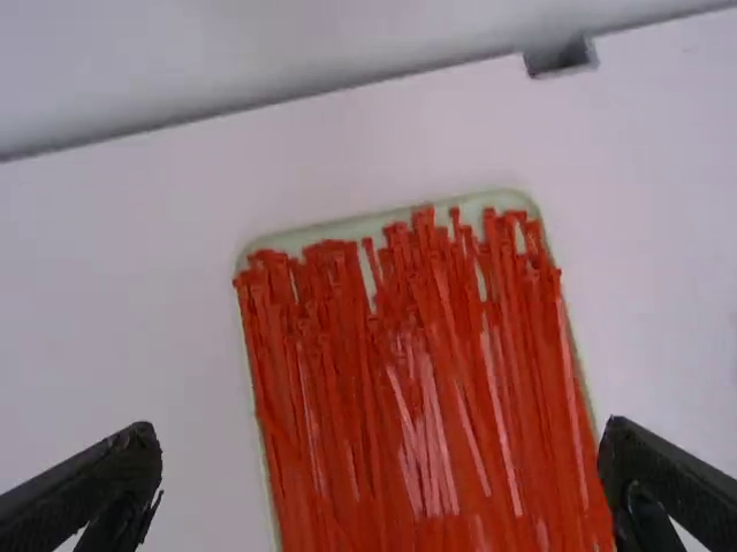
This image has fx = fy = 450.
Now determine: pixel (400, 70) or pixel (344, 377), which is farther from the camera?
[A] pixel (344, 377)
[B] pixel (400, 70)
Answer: [B] pixel (400, 70)
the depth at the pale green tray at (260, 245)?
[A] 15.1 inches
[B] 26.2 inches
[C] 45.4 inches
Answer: [A] 15.1 inches
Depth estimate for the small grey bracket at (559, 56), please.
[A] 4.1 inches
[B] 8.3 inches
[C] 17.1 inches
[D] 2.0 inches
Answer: [C] 17.1 inches
